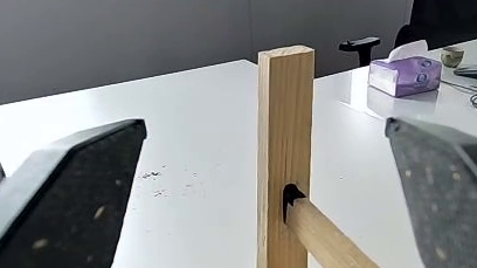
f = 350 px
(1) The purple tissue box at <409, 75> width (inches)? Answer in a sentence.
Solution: It measures about 3.0 in.
